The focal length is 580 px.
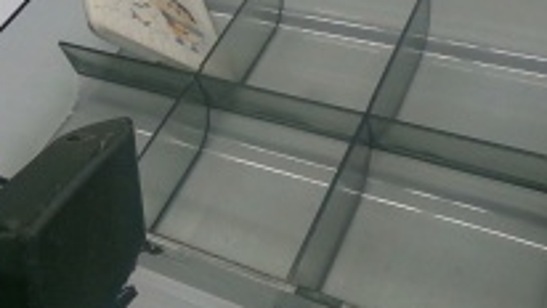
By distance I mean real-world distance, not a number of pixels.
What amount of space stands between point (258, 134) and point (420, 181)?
0.187 feet

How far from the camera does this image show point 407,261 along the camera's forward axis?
16.2 centimetres

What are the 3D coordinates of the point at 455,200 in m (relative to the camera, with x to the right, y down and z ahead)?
(0.054, 0.014, 0.169)

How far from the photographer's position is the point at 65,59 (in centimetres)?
21.6

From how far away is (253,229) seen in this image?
0.179 metres

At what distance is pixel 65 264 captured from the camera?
0.075 metres

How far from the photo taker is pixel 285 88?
210 mm

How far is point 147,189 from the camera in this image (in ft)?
0.586

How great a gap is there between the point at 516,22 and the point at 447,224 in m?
0.077

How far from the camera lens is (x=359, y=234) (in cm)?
17.0

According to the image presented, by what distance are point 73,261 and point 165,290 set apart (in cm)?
10.3

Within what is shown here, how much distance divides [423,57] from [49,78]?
134 millimetres

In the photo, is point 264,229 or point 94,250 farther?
point 264,229

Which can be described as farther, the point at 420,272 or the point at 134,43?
the point at 134,43

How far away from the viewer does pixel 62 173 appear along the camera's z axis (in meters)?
0.081

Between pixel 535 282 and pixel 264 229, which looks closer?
pixel 535 282

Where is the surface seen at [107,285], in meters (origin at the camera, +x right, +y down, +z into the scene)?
(-0.024, 0.019, 0.086)

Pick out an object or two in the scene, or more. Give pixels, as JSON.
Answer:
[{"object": "clear grey compartment box", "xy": [335, 168]}]
